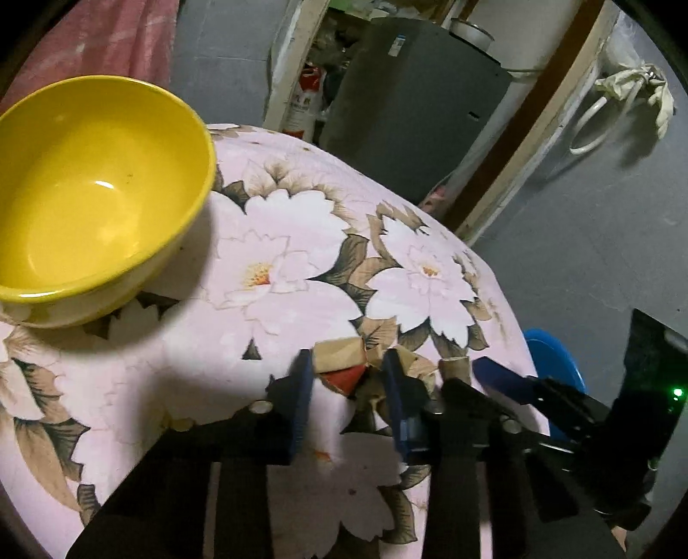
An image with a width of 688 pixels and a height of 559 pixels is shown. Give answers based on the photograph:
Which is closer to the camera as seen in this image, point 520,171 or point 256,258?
point 256,258

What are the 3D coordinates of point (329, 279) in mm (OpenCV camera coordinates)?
(-9, -6, 153)

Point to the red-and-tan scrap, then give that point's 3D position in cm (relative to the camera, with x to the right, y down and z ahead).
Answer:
[342,365], at (-0.1, 3.7, 12.6)

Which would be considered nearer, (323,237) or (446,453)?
(446,453)

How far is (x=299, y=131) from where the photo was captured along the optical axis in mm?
1220

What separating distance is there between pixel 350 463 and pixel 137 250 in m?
0.157

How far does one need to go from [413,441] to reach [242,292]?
0.105m

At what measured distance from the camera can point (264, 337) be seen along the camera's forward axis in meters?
0.125

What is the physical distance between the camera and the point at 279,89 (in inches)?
14.93

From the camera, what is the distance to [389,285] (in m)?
0.170

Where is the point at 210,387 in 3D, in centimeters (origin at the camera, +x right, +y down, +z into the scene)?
(-5.9, 4.3, 9.9)

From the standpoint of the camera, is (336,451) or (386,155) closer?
(336,451)

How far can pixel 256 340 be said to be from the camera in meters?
0.122

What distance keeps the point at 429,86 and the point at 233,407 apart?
1.026 meters

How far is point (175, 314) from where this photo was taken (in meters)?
0.106

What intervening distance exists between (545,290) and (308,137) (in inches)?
52.42

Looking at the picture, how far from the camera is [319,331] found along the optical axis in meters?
0.139

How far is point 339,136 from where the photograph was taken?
3.423ft
